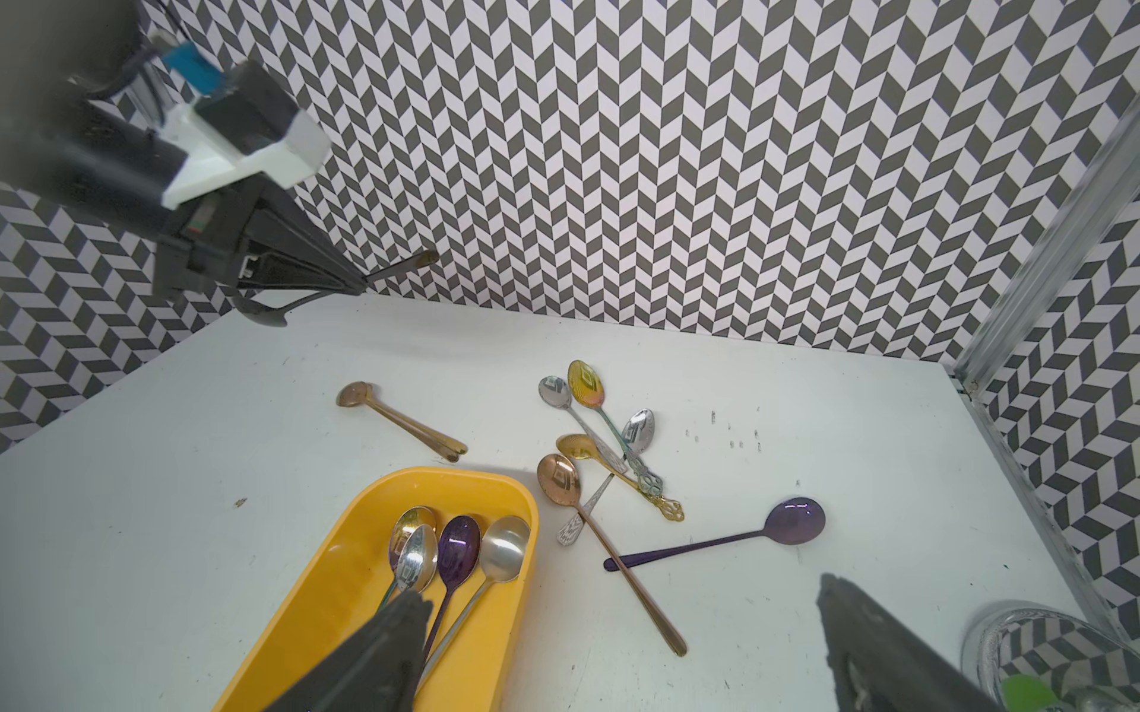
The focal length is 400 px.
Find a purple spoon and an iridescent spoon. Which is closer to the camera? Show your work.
Purple spoon: pixel (797, 520), depth ≈ 37.9 cm
Iridescent spoon: pixel (588, 389), depth ≈ 50.4 cm
Compare the depths: 37.9 < 50.4
Closer: purple spoon
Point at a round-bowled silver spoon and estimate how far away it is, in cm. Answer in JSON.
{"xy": [639, 428], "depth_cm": 46.7}
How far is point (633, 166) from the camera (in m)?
0.49
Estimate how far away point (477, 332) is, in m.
0.61
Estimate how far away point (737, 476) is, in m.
0.44
